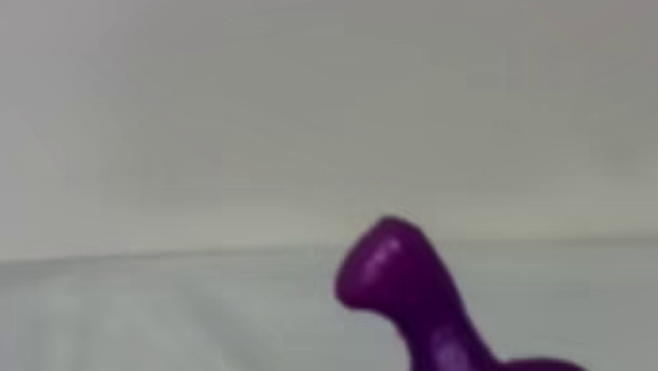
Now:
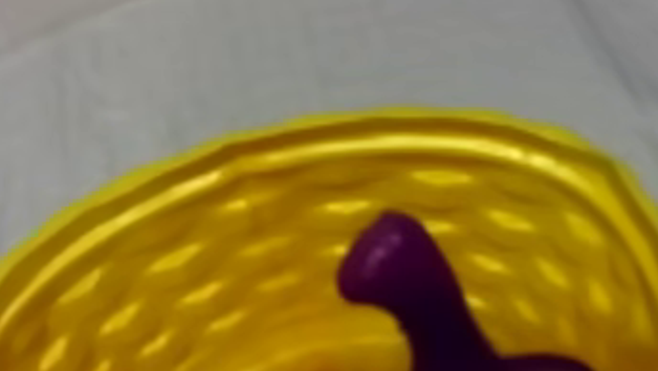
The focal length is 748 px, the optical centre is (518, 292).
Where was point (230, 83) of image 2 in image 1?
[580, 351]
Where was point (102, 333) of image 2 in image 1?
out of view
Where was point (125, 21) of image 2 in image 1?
[495, 263]
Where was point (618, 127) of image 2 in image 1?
out of view
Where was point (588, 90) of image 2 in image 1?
out of view
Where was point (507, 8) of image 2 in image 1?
out of view
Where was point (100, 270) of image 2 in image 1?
out of view
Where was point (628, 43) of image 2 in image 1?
out of view
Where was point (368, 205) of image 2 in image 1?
out of view
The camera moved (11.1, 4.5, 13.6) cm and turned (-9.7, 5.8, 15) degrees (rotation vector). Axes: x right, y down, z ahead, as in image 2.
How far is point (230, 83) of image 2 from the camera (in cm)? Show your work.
Same point in image 1: (580, 351)
Lens distortion: too large to triangulate
Depth by eye ≈ 28.5 cm
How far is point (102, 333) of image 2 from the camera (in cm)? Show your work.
Same point in image 1: out of view, so can't triangulate
Depth by eye ≈ 18.2 cm
